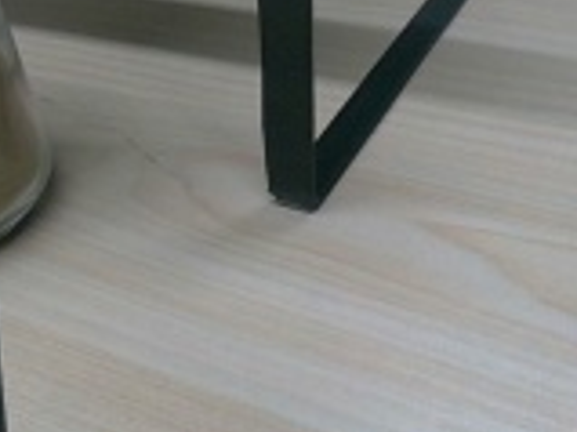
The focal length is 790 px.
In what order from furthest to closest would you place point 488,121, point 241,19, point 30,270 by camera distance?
point 241,19 > point 488,121 > point 30,270

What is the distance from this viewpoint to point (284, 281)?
0.146 metres

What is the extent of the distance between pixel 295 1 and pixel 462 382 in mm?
68

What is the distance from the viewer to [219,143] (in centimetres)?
18.5

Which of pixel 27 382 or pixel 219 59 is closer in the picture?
pixel 27 382

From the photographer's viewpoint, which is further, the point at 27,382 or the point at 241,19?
the point at 241,19

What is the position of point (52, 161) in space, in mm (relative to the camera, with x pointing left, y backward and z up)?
(54, -181, 12)

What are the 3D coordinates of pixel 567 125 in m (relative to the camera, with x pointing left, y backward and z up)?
(-0.064, -0.187, 0.020)

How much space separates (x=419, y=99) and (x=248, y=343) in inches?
3.53

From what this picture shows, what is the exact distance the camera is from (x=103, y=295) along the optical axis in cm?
14.4

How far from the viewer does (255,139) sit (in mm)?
185

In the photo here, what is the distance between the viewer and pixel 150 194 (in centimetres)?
16.9

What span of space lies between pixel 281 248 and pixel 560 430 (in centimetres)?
6.1

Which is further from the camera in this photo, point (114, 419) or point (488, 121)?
point (488, 121)

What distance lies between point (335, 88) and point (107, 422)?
4.42 inches

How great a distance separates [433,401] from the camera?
123 mm

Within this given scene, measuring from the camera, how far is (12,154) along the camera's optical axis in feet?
0.498

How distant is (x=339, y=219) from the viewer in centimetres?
16.0

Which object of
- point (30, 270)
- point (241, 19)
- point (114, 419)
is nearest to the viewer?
point (114, 419)

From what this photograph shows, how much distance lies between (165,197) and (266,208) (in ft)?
0.073

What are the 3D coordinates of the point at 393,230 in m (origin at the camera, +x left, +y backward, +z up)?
(-0.020, -0.157, -0.003)

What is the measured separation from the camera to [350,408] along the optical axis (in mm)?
122

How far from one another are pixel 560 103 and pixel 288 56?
3.33 inches
